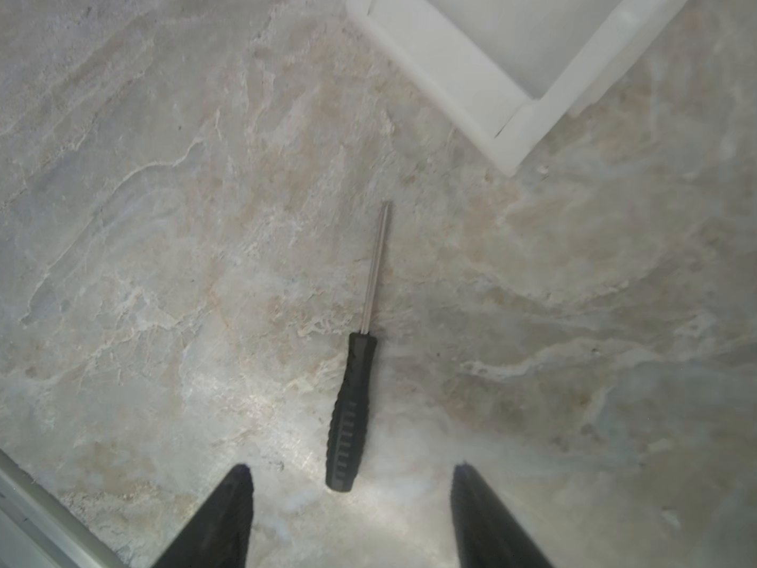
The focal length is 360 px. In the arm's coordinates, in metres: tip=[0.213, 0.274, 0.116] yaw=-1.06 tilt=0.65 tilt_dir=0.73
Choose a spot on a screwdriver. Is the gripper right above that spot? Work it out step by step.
Screwdriver: at (348, 425)
Spot straight below the gripper: (399, 414)
Error right in the image ≈ -0.025 m
Error up in the image ≈ -0.004 m
Image right, in the arm's axes = (cos(yaw), sin(yaw)) = (cos(-1.06), sin(-1.06)) = (0.489, -0.872)
Image up, in the arm's axes = (-sin(yaw), cos(yaw)) = (0.872, 0.489)
Move = error right × image right + error up × image up = -0.025 × (0.489, -0.872) + (-0.004) × (0.872, 0.489) = (-0.016, 0.020) m
New position = tip + move = (0.213, 0.274) + (-0.016, 0.020) = (0.197, 0.294) m
Distance to move = √((-0.016)² + 0.020²) = 0.026 m
Lined up (within 0.02 m)? 0.026 ≥ 0.02, so no
